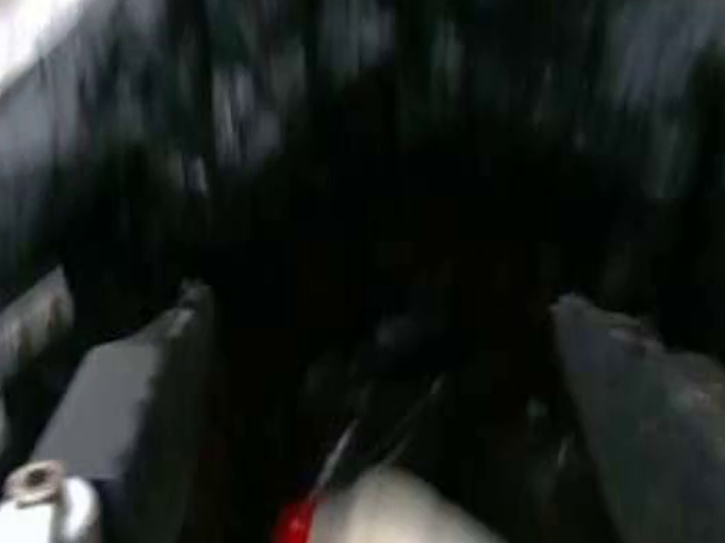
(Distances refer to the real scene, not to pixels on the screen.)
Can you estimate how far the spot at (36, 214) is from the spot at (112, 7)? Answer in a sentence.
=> I get 5.0 cm.
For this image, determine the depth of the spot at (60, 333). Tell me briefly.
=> Roughly 19.4 cm.
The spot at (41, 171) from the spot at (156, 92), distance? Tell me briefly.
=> Looks like 3.8 cm.
